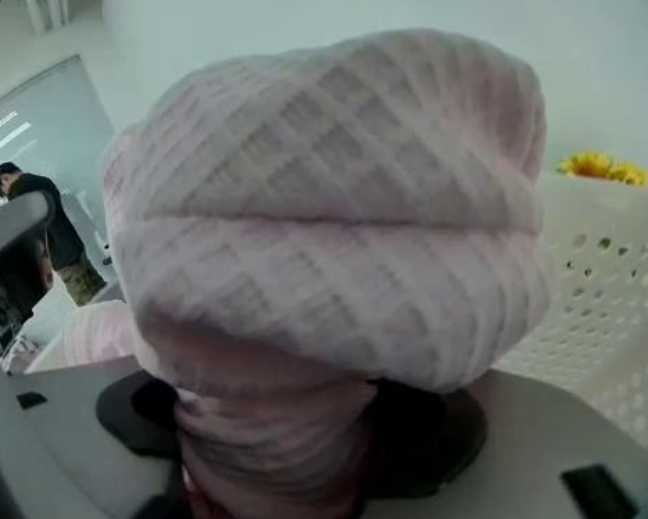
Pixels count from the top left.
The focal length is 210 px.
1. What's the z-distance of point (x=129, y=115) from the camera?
100.1 centimetres
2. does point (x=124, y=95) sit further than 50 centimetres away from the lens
Yes
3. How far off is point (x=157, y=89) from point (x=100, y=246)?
145.0 centimetres
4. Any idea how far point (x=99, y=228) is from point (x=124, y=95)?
117.5 centimetres
